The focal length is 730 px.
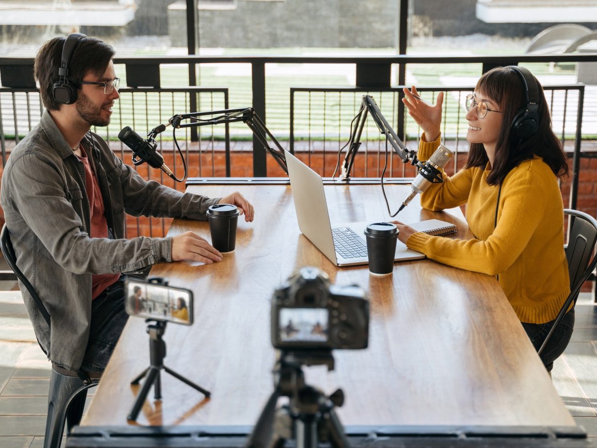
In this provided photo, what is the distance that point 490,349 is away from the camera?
1.35 metres

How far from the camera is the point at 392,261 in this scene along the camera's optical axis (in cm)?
172

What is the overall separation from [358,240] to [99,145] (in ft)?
2.77

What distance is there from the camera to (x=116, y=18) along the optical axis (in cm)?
474

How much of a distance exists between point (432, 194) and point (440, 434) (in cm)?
123

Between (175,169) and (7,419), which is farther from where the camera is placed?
(175,169)

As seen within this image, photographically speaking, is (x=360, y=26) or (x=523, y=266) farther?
(x=360, y=26)

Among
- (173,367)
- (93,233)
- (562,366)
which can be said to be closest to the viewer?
(173,367)

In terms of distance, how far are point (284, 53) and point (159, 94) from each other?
1.34 m

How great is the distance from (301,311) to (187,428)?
0.31 meters

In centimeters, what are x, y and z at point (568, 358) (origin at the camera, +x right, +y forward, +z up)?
(104, 281, -52)

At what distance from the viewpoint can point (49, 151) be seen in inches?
73.8

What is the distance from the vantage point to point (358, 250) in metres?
1.86

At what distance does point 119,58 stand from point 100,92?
1.26 meters

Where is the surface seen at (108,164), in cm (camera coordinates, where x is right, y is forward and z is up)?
(-57, 220, 18)

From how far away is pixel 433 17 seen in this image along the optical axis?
4635mm

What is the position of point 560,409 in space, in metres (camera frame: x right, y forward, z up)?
(0.42, 1.16, -0.30)

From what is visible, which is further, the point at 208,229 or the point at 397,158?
the point at 397,158

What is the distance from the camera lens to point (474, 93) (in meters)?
2.07

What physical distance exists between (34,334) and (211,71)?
2388 millimetres

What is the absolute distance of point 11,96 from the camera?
15.0ft

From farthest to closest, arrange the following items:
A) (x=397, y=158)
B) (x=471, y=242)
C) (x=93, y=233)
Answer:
(x=397, y=158) > (x=93, y=233) > (x=471, y=242)

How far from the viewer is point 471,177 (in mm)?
2260
